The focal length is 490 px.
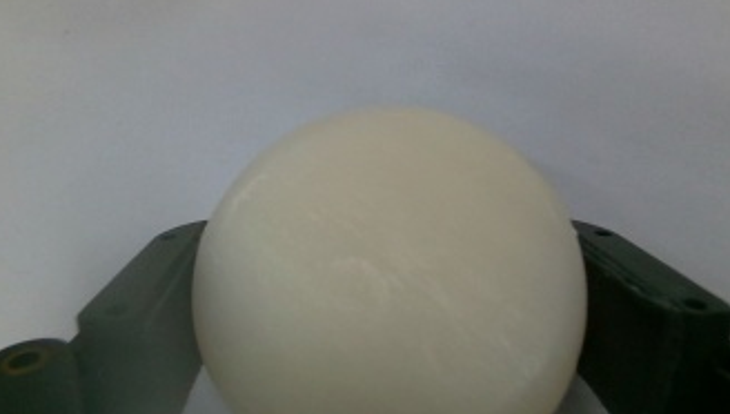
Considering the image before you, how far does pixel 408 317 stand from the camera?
6.8cm

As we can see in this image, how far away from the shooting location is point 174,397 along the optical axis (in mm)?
73

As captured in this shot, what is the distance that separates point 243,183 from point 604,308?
6.2 centimetres

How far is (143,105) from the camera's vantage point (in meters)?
0.146

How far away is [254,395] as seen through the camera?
2.74 inches

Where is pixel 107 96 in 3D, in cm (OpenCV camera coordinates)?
(-8.2, -3.5, 14.9)

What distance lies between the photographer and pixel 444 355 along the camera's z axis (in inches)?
2.64

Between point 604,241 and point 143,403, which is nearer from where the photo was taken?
point 143,403

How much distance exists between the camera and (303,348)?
68 millimetres

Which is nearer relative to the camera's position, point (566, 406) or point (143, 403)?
point (143, 403)

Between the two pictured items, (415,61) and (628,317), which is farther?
(415,61)

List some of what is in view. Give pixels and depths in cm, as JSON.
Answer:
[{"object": "ball", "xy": [390, 292], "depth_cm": 6.9}]

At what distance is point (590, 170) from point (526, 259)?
6.1 cm

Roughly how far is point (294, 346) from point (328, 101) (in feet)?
0.290

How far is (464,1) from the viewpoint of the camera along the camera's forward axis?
0.153 meters

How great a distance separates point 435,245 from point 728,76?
0.111 meters

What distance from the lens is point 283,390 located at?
0.068 meters

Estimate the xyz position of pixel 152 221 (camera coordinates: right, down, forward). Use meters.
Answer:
(-0.058, 0.004, 0.128)
